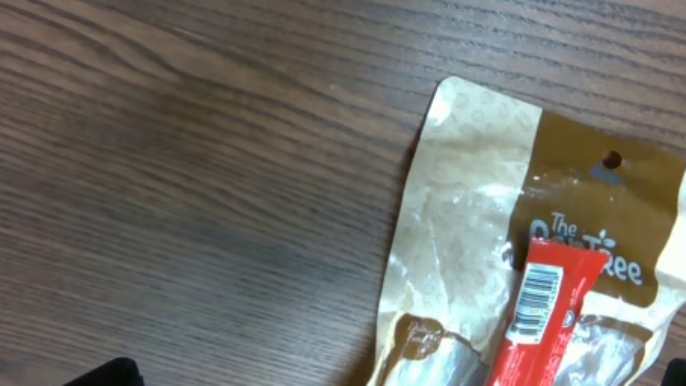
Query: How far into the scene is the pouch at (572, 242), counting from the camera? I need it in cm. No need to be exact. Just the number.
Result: 19
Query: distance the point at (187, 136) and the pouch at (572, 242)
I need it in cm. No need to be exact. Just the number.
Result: 16
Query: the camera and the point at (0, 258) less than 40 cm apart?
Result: yes
